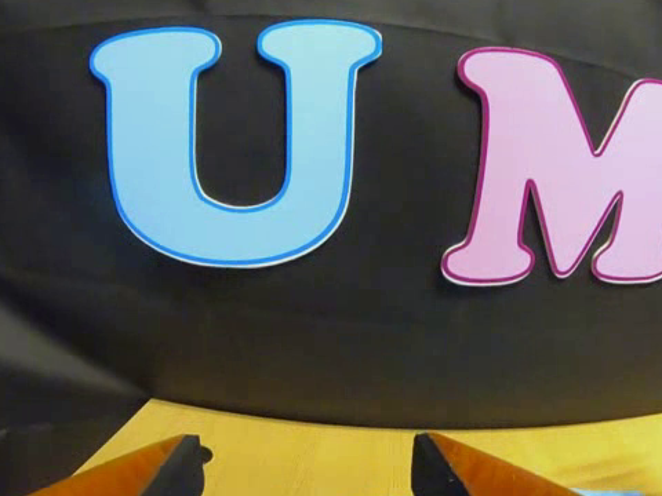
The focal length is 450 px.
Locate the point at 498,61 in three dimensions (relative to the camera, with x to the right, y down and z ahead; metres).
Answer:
(0.188, -0.236, 0.433)

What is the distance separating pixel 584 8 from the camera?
15.89 inches

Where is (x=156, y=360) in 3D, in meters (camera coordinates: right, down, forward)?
(-0.259, 0.191, 0.610)

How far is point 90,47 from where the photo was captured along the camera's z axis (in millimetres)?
434

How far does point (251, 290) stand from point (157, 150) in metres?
0.218

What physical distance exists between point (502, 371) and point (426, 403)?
0.126 metres

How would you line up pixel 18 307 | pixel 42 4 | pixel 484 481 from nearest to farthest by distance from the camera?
pixel 484 481 → pixel 42 4 → pixel 18 307

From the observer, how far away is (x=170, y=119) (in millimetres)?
457

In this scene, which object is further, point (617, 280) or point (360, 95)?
point (617, 280)

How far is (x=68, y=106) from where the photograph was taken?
0.457 metres

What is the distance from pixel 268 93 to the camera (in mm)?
452

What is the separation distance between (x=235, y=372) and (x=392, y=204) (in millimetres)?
355

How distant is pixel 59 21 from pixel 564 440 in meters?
1.034

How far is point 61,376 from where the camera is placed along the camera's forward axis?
1.970ft

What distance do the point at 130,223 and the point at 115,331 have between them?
199 millimetres

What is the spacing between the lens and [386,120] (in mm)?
460

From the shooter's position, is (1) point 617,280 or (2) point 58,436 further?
(2) point 58,436

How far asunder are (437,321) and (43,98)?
0.603 meters

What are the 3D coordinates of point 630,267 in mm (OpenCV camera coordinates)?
(403, 32, 500)

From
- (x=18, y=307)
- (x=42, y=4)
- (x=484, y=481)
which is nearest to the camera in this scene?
(x=484, y=481)

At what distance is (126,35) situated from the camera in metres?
0.428

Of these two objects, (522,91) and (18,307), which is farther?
(18,307)

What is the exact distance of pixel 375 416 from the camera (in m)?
0.643
